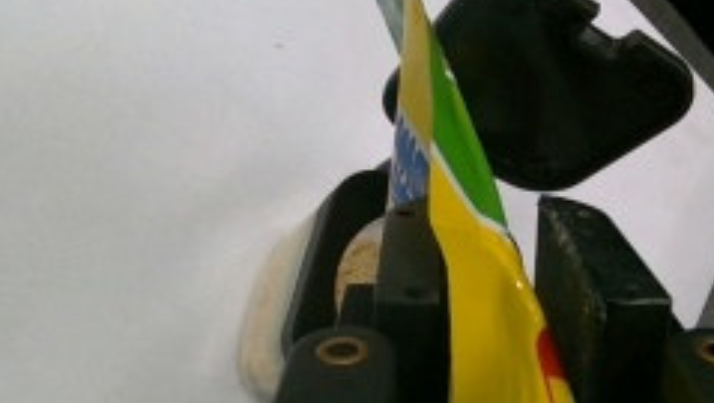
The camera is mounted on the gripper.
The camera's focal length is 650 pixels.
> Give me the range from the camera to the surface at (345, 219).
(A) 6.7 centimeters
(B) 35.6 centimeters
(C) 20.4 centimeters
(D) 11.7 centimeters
C
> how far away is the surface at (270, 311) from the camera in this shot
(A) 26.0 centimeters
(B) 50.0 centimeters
A
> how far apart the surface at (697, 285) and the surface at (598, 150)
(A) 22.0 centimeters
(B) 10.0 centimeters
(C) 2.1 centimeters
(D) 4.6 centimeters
A
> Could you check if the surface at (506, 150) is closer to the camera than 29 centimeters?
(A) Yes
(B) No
A
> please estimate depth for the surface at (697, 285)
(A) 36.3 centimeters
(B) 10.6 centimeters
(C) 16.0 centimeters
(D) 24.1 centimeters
A
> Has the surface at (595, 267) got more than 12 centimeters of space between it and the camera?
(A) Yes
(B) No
B
